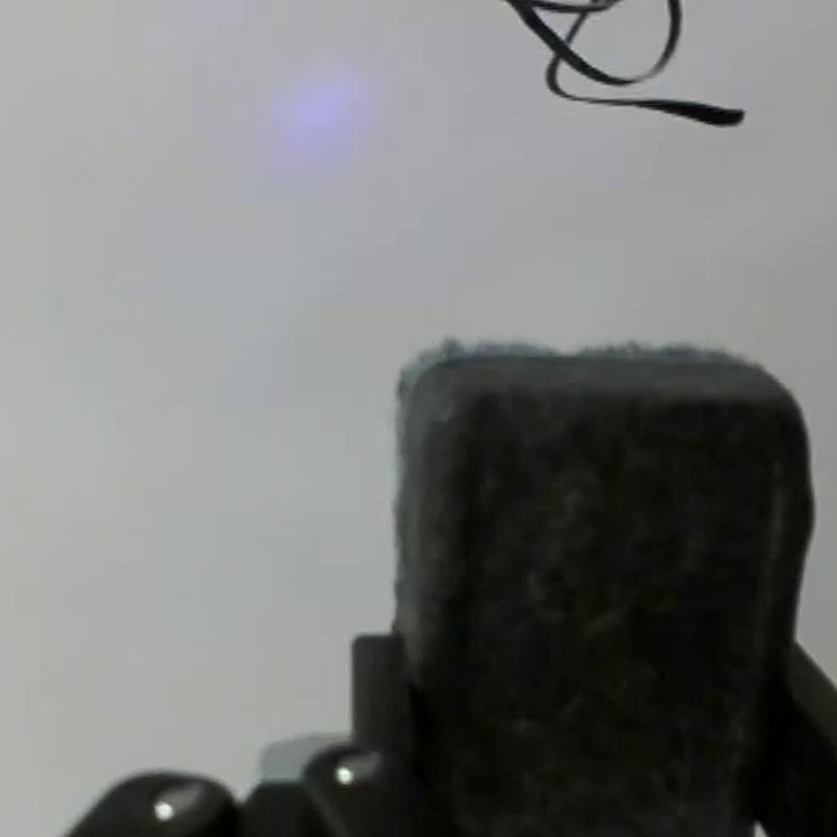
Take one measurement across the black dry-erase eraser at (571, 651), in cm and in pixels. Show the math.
Physical span ≈ 4.8 cm
Edges: (400, 647), (784, 658)
Span in pixels = √((784 - 400)² + (658 - 647)²) = 384 px
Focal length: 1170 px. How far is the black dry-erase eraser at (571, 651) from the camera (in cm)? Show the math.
Depth = focal length · physical span / span in pixels = 1170 · 4.8 / 384 = 14.6 cm
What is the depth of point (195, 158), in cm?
30.5
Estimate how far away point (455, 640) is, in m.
0.14
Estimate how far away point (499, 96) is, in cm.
30.2
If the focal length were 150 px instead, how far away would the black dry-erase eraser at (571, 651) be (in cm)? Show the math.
Depth = focal length · physical span / span in pixels = 150 · 4.8 / 384 = 1.9 cm
